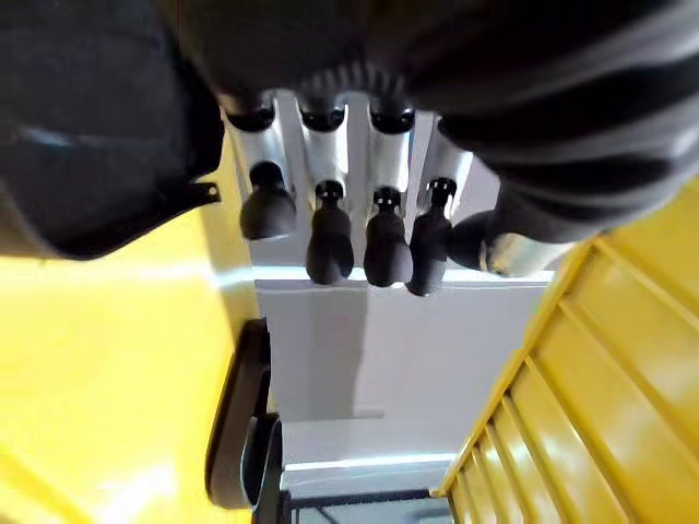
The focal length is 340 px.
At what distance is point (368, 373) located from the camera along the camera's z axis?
1.249 m

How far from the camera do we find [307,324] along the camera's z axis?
1.119 meters

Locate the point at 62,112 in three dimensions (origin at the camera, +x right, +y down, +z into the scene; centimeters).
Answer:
(-13.7, -7.9, 15.8)

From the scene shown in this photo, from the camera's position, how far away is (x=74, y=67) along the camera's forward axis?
6.42 inches

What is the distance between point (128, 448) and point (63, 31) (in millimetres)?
242

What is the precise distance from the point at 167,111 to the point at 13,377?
0.207 metres

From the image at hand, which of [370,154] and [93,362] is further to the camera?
[93,362]

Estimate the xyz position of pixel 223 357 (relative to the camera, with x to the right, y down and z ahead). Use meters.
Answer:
(-0.185, 0.105, 0.473)

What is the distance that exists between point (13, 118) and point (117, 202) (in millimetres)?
75

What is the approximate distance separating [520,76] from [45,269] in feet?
0.647

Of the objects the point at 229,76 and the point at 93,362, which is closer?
the point at 229,76

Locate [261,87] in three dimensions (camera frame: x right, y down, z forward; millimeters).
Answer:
(-22, -45, 80)

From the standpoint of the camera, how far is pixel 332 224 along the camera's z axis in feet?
0.428

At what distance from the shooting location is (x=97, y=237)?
18.6cm

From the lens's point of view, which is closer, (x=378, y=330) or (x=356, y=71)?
(x=356, y=71)

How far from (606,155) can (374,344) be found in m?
1.138

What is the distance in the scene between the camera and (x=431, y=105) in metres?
0.064

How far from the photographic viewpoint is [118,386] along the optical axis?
21.8 cm

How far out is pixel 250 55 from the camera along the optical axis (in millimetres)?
68

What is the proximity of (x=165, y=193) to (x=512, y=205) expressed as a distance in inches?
10.50

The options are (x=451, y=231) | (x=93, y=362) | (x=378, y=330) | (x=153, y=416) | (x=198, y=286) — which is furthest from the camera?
(x=378, y=330)

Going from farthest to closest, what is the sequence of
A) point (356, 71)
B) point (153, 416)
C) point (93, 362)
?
point (153, 416)
point (93, 362)
point (356, 71)

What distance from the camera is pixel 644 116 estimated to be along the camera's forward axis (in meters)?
0.047
